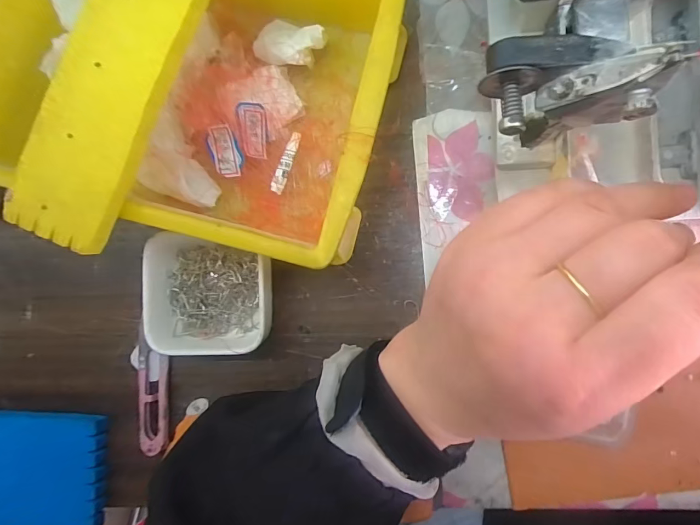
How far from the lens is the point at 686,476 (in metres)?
0.24

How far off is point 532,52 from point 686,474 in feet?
0.92

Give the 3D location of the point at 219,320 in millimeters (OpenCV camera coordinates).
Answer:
(-90, 41, 296)

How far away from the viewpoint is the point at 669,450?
0.25m

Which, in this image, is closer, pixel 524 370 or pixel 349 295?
pixel 524 370

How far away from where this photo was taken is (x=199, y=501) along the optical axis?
21.8 cm

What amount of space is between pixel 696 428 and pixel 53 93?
0.43 metres

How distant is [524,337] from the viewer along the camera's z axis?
0.12m

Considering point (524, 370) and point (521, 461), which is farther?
point (521, 461)

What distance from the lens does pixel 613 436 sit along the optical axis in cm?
25.1

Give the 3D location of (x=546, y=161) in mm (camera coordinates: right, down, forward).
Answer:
(121, -62, 242)

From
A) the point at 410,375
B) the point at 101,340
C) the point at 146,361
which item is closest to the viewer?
the point at 410,375

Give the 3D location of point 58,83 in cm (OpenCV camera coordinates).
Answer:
(-15.4, -9.6, 23.4)

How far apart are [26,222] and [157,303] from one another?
3.27 inches

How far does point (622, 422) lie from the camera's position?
0.25 metres

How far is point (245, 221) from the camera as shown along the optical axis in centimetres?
30.5

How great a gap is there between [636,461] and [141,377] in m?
0.34

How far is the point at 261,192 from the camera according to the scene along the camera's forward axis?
11.56 inches

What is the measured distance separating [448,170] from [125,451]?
0.31 meters

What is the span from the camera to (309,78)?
0.29 meters

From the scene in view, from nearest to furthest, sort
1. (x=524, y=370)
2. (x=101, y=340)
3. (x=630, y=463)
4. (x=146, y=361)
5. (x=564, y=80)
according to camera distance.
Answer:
(x=524, y=370) → (x=564, y=80) → (x=630, y=463) → (x=146, y=361) → (x=101, y=340)

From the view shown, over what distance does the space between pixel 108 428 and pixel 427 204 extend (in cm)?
27.4

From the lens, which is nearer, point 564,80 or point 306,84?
point 564,80
